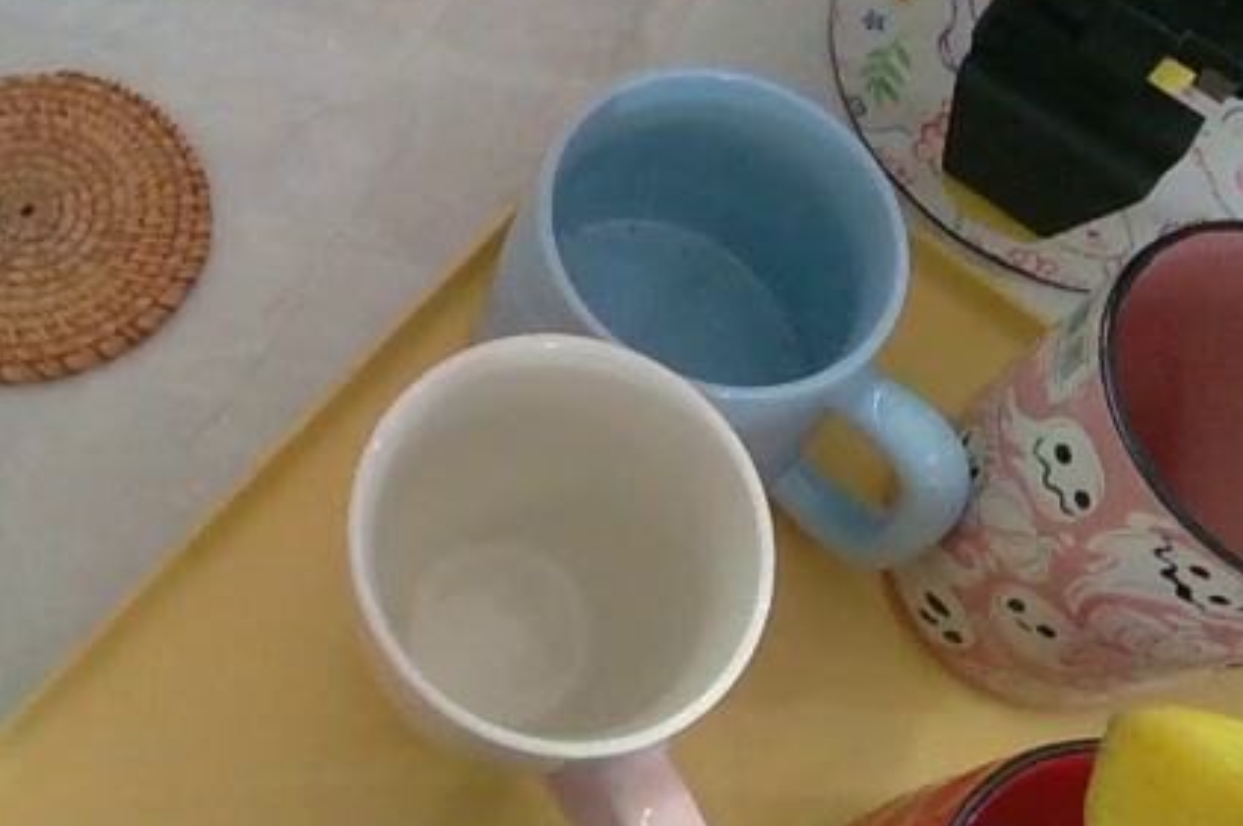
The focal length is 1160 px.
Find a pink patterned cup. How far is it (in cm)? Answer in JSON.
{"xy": [1214, 470], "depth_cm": 28.8}
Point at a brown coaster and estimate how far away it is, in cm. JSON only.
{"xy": [28, 219], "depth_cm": 34.5}
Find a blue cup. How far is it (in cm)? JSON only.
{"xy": [710, 225], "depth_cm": 35.0}
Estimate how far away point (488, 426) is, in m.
0.25
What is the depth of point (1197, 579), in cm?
22.4
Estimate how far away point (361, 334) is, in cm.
34.5
